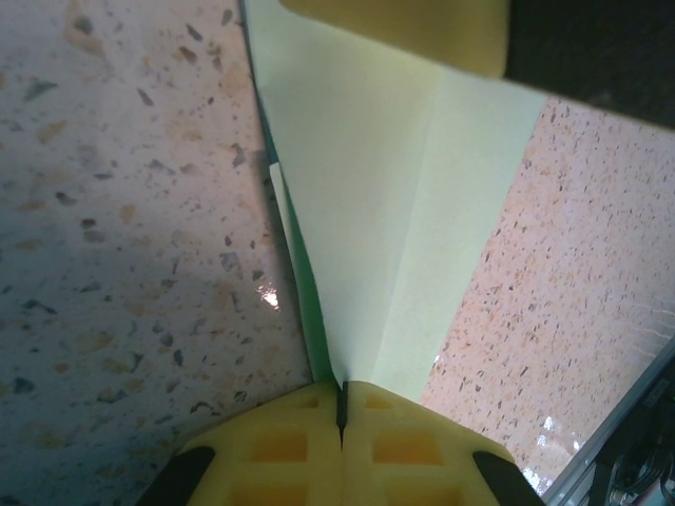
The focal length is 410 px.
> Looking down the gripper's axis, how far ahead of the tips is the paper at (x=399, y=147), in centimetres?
The paper at (x=399, y=147) is 2.3cm ahead.
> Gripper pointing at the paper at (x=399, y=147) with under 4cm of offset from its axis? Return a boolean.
false
